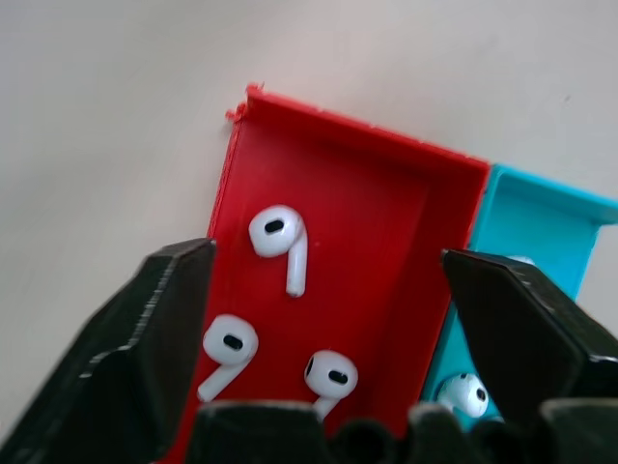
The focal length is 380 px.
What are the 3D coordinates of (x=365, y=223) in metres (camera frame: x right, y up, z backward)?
(0.022, 0.003, -0.138)

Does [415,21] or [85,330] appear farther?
[415,21]

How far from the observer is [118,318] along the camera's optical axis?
6.3 centimetres

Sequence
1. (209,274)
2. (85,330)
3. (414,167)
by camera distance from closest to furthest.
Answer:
(85,330) → (209,274) → (414,167)

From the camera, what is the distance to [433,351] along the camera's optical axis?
0.12 meters

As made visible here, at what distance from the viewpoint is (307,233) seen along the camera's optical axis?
136mm

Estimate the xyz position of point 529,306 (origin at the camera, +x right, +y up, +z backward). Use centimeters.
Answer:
(4.0, -1.3, -6.7)

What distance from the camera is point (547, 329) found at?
0.06 m

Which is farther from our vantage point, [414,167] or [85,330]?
[414,167]

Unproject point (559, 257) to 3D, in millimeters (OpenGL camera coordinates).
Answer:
(98, -10, -145)

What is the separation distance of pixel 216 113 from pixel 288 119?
0.03 meters

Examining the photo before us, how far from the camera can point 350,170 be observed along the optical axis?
0.438 ft

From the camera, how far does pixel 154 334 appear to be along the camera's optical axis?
6.4cm

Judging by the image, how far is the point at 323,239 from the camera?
0.14m

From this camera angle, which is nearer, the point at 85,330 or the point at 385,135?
the point at 85,330

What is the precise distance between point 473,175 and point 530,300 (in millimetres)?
55

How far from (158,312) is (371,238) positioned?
3.49 inches

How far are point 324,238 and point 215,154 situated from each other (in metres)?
0.05

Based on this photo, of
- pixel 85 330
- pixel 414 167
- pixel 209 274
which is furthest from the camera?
pixel 414 167

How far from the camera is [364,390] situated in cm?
14.2

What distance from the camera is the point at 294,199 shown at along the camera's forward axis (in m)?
0.13

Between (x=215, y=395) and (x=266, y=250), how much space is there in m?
0.06

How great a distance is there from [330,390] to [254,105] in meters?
0.10
